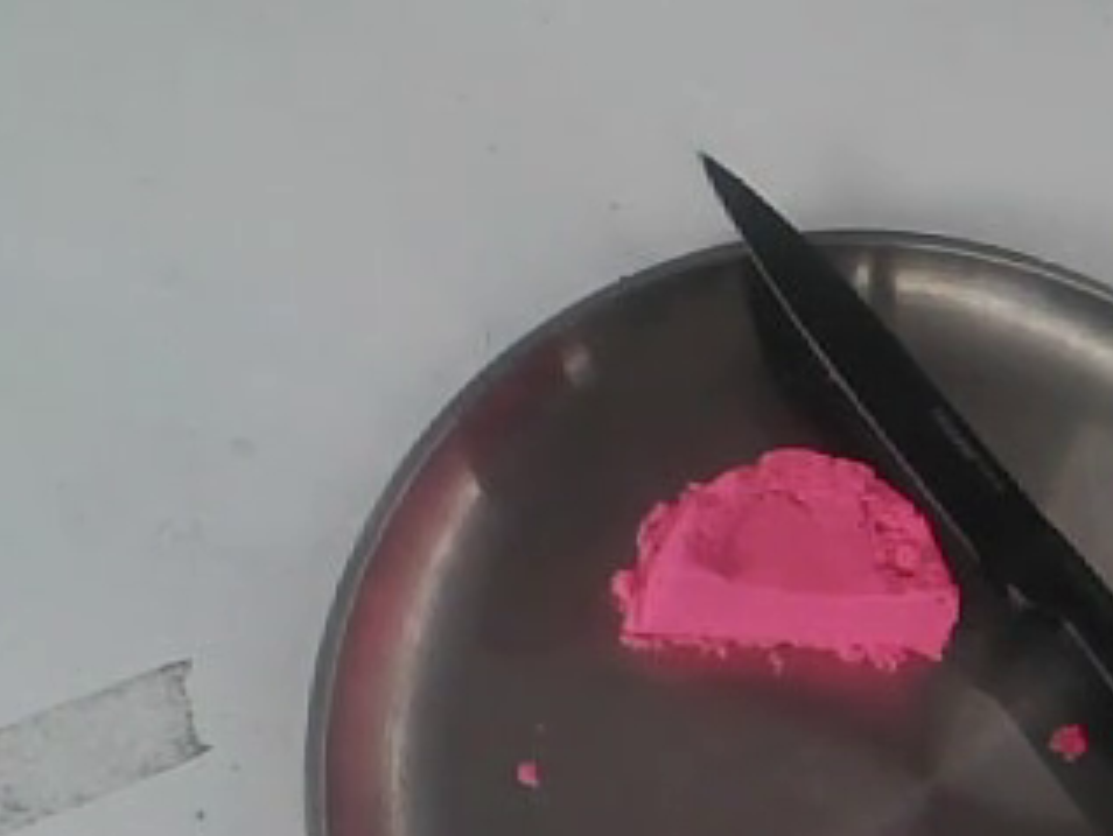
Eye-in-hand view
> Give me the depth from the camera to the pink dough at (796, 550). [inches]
It's about 14.2 inches away.
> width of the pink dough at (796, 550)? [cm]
About 4.3 centimeters across.
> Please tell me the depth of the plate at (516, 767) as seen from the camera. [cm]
About 35.5 centimeters from the camera.
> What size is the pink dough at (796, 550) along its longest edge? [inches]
It comes to about 2.6 inches.
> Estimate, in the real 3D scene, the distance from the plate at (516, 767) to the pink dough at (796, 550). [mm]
About 74 millimeters.
